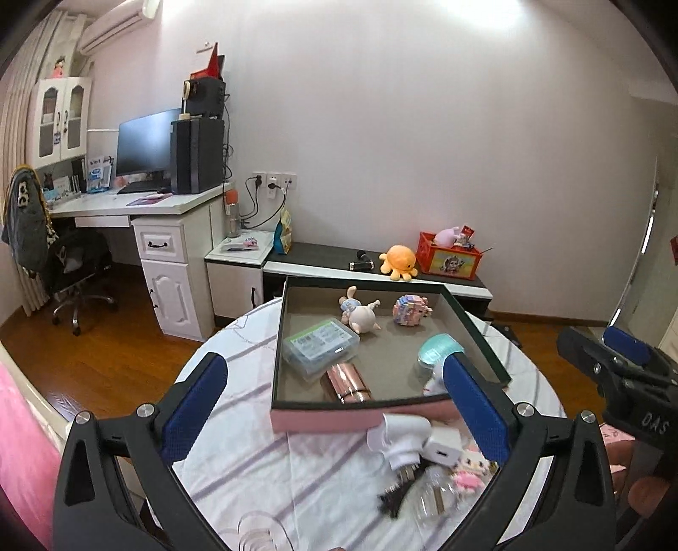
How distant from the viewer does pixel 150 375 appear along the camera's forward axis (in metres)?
0.978

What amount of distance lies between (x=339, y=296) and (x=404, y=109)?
1212 mm

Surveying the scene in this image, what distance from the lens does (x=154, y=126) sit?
1030mm

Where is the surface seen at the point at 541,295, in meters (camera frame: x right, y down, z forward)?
(1.671, 0.133, 1.599)

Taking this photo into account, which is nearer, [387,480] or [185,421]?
[185,421]

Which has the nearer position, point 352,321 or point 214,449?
point 214,449

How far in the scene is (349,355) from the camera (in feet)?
1.092

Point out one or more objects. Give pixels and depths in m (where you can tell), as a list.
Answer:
- doll [360,312]: 0.378 m
- striped white cloth [254,458]: 0.204 m
- black clip [392,498]: 0.172 m
- clear case [320,346]
- rose-gold tube [345,384]: 0.258 m

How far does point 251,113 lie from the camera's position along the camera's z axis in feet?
3.818

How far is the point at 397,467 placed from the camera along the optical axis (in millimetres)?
194

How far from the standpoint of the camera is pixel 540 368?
4.117ft

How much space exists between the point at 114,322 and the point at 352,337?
1.656 m

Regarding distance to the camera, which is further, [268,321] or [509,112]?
[509,112]

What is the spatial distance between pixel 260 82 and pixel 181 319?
132.7 cm

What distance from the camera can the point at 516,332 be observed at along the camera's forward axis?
1.588 metres

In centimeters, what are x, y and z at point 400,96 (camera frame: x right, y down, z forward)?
(35.4, -96.1, 109.4)

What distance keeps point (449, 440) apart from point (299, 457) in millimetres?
155

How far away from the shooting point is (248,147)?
1259 millimetres
